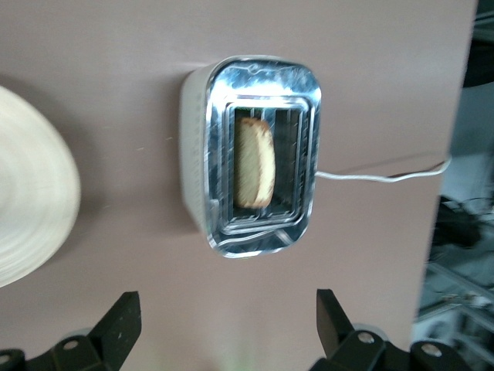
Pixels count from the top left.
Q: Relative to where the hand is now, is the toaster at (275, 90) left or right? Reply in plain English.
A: Relative to the gripper, the toaster at (275, 90) is on the right.
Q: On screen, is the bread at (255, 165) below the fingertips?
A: No.
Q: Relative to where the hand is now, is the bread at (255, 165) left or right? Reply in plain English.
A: Relative to the gripper, the bread at (255, 165) is on the right.
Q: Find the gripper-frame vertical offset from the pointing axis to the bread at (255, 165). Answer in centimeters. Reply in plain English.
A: The up/down offset of the bread at (255, 165) from the tool axis, in the gripper's frame, is 6.3 cm up.
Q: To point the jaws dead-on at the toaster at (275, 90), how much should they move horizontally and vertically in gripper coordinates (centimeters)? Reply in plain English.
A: The in-plane displacement from the gripper axis to the toaster at (275, 90) amounts to 4.3 cm right and 14.9 cm up.
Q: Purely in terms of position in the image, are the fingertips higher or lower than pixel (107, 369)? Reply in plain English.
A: In the image, the fingertips appear higher than pixel (107, 369).
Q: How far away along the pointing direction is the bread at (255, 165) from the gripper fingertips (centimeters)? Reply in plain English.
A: The fingertips would come level with the bread at (255, 165) after a forward move of 18.2 cm.
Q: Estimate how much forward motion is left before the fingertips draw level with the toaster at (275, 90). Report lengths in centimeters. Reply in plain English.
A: Measured along the approach axis, the fingertips are short of the toaster at (275, 90) by 20.0 cm.
